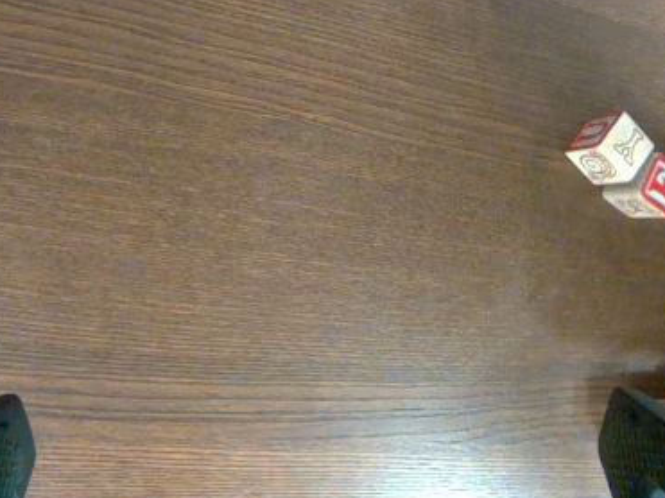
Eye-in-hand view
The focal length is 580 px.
(1) Taking min over x of the image's centre point and the red-marked cube located at x=647, y=199, which would be picked, the object or the centre?
Solution: the centre
(2) Which side of the pale wooden block located at x=612, y=145 is its far side from the gripper, right or left, as the camera sees it?
Solution: right
(3) Turn this picture through a full turn: is the pale wooden block located at x=612, y=145 then on the left or right of it?
Solution: right
